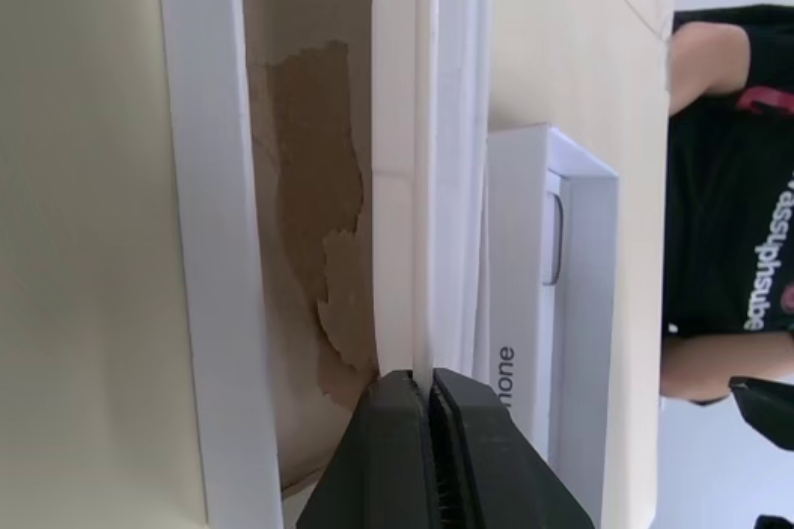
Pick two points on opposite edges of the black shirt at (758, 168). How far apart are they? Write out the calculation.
True size ≈ 47.7 cm
Opposite edges: (754, 331), (763, 7)
Apparent size = √((763 - 754)² + (331 - 7)²) = 324 px
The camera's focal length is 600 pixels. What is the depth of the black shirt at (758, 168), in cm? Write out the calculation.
Distance from the camera = focal length · true size / apparent size = 600 · 47.7 / 324 = 88.3 cm
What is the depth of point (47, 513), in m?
0.095
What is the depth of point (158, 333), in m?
0.108
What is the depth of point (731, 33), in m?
0.789
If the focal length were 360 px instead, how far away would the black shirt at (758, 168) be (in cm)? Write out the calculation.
Distance from the camera = focal length · true size / apparent size = 360 · 47.7 / 324 = 53.0 cm
